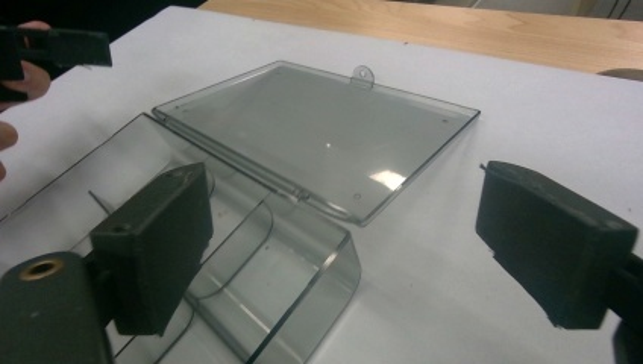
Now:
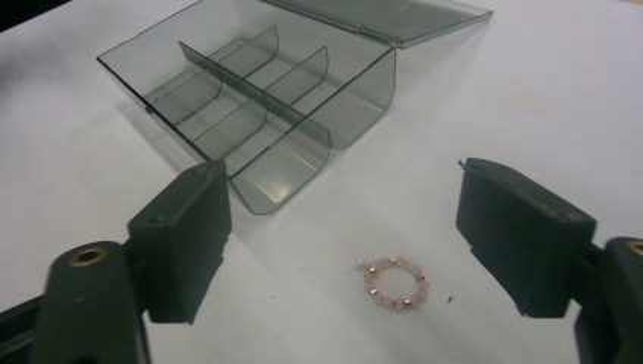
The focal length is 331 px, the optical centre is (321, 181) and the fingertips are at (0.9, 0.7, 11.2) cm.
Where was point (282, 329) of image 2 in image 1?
out of view
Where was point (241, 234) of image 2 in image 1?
out of view
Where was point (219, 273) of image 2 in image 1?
out of view
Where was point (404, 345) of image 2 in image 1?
out of view
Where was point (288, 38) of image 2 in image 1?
[223, 176]
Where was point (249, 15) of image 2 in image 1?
[177, 144]
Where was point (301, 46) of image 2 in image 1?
[238, 188]
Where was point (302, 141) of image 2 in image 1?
out of view
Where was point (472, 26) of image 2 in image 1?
[456, 140]
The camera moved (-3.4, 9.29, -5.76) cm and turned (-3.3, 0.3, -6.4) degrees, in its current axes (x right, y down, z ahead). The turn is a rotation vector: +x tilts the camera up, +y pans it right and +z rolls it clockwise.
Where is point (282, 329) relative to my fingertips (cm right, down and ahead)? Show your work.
In image 1: out of view, so can't triangulate
Estimated depth ≈ 14.9 cm
Right of the camera = (x − centre x) × depth / focal length = (282 − 321) × 14.9 / 331 = -1.8 cm
Down from the camera = (y − centre y) × depth / focal length = (329 − 181) × 14.9 / 331 = 6.7 cm
From the fingertips = (right, down, depth) − fingertips = (-1.8, 6.7, 14.9) − (0.9, 0.7, 11.2) = (-2.7, 6.0, 3.7) cm
Is that point where the fingertips would close? no
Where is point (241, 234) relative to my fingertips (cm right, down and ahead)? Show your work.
In image 1: out of view, so can't triangulate
Estimated depth ≈ 18.3 cm
Right of the camera = (x − centre x) × depth / focal length = (241 − 321) × 18.3 / 331 = -4.4 cm
Down from the camera = (y − centre y) × depth / focal length = (234 − 181) × 18.3 / 331 = 2.9 cm
From the fingertips = (right, down, depth) − fingertips = (-4.4, 2.9, 18.3) − (0.9, 0.7, 11.2) = (-5.3, 2.2, 7.1) cm
Is that point where the fingertips would close? no
